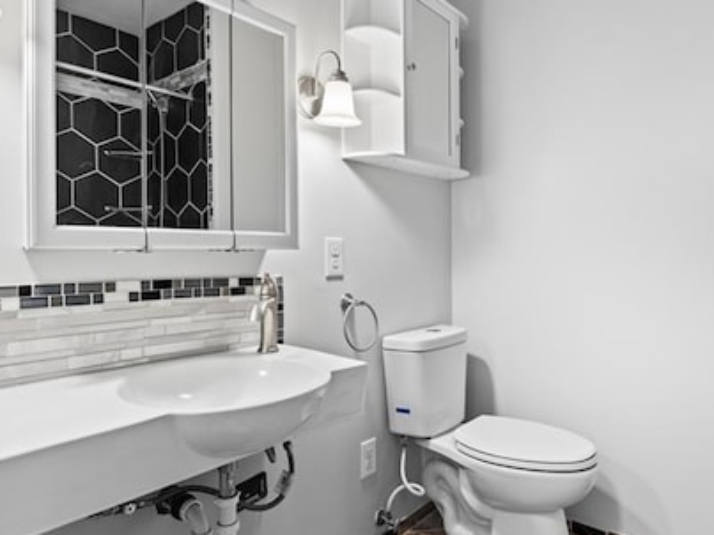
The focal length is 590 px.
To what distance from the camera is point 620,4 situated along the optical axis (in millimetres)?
1982

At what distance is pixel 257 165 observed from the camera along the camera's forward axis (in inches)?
63.9

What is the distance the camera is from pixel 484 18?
2.34m

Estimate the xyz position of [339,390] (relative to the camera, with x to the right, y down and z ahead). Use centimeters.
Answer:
(-4, 27, 133)

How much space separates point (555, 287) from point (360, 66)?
1074 mm

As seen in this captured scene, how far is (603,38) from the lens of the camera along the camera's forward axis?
2.02m

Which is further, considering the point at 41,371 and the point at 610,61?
the point at 610,61

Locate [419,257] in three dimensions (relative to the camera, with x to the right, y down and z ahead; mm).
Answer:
(244, -39, 2267)

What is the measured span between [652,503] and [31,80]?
2163mm

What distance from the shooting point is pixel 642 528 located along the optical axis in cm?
199

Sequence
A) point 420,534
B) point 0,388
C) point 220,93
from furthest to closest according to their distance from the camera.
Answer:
1. point 420,534
2. point 220,93
3. point 0,388

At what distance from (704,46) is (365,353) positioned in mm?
1503

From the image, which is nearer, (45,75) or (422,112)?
(45,75)

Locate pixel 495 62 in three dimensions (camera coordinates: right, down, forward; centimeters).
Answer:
(56, -82, 231)

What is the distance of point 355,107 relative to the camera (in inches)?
76.3

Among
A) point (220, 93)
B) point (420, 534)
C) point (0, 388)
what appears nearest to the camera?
point (0, 388)

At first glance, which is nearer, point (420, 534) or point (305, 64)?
point (305, 64)

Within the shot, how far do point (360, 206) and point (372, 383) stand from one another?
0.61 meters

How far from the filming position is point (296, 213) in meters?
1.72

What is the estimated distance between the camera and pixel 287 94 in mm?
1694

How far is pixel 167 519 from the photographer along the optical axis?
1.45 metres

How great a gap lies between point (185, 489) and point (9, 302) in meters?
0.57

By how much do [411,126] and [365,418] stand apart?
1.01 m
